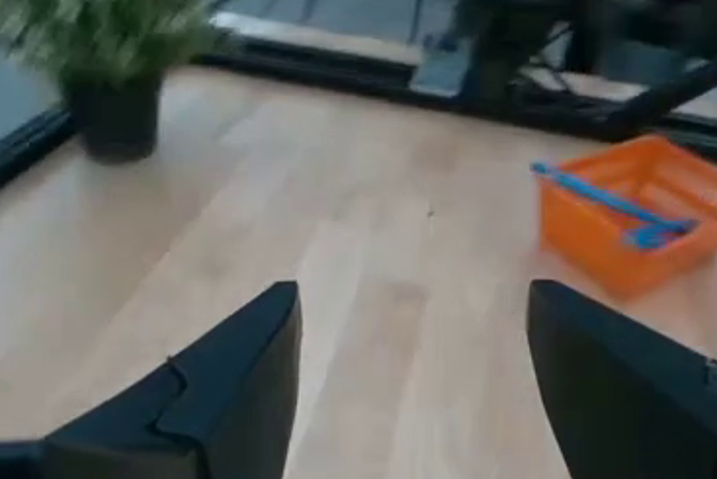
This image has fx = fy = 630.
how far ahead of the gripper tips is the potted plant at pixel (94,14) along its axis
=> roughly 0.35m
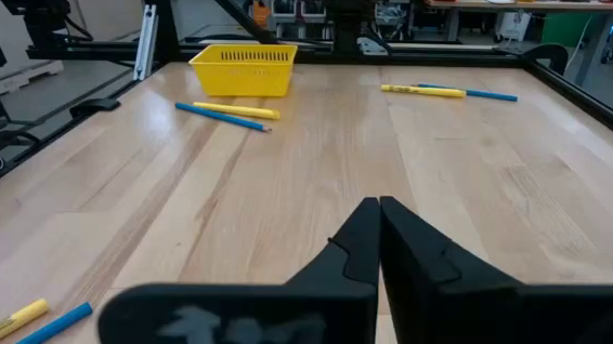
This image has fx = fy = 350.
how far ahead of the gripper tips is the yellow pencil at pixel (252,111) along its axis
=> roughly 0.38m
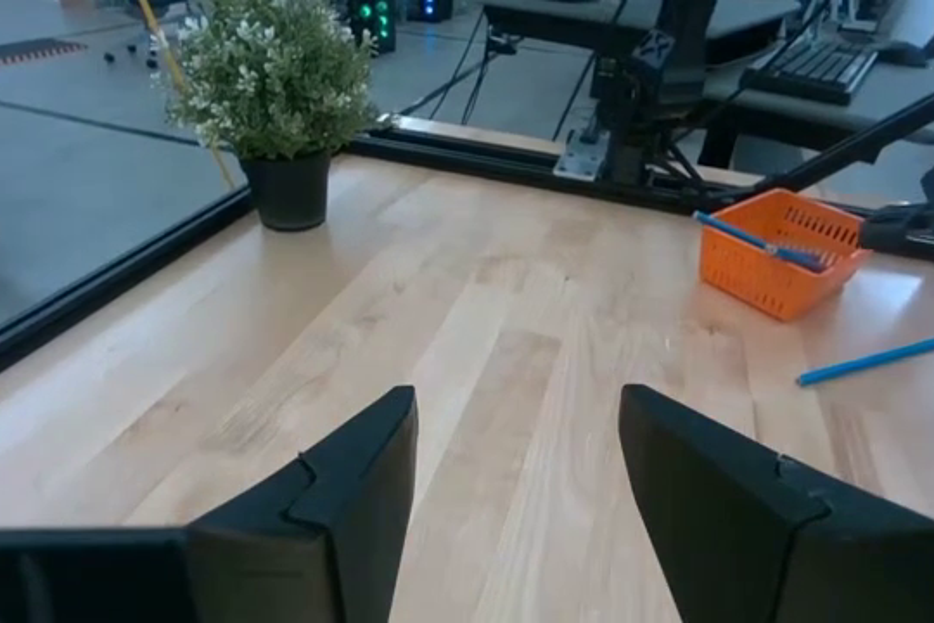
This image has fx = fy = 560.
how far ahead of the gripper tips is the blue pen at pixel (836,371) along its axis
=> roughly 0.29m
